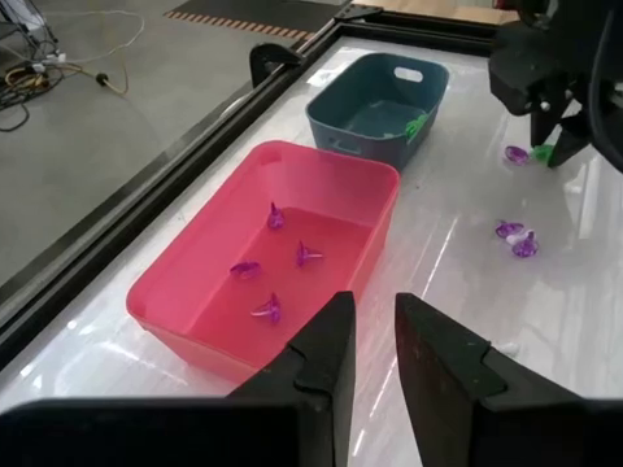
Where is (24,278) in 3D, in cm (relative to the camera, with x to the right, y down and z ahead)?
(-100.6, 15.8, 152.6)

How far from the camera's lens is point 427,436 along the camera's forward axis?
0.078m

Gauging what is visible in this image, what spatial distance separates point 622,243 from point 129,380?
0.398 meters

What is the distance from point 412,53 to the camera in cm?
58.6

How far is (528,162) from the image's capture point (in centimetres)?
40.8

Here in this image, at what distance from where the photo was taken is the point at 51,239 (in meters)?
1.643

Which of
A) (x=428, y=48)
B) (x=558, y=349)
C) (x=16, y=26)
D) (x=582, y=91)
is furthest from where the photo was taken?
(x=16, y=26)

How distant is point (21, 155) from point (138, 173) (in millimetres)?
646

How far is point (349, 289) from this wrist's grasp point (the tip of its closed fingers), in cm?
15.2

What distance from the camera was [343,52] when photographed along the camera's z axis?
59.9cm

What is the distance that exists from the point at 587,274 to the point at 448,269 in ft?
0.353

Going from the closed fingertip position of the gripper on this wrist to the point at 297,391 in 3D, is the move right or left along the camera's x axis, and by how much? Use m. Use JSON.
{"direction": "left", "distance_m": 0.019}

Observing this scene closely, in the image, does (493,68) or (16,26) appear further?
(16,26)

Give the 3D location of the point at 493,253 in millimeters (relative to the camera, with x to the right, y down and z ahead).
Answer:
(151, 17, 338)

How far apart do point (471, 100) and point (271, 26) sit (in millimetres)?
2598

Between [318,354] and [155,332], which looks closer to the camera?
[318,354]

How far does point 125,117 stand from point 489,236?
2216 millimetres

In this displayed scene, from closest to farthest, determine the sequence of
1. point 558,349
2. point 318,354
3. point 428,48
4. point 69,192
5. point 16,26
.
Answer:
point 318,354
point 558,349
point 428,48
point 69,192
point 16,26

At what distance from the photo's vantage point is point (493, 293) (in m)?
0.313

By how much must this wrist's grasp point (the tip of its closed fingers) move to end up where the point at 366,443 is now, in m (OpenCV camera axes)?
(0.017, 0.108, 0.144)

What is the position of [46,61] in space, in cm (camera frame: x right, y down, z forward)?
(-157.9, -102.6, 259.7)

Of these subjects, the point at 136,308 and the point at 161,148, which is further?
the point at 161,148

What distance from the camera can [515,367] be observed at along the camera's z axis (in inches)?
2.56

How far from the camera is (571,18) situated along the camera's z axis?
242 millimetres

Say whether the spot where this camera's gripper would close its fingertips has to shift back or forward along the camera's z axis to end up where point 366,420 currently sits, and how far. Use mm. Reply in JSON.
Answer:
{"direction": "forward", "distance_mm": 152}

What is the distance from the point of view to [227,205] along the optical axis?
1.087 feet

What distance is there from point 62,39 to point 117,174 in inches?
65.58
